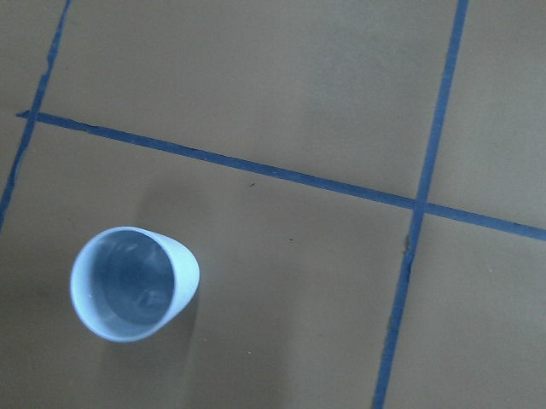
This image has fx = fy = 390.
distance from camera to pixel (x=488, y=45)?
The depth is 38.4 cm.

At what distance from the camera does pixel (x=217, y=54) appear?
40.3 cm from the camera.

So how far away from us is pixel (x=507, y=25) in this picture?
Roughly 38.5 cm from the viewpoint.

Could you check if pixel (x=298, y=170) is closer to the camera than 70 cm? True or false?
true

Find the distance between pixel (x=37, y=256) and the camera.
Estimated at 39.1 cm.

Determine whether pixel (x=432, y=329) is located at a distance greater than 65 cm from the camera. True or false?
false

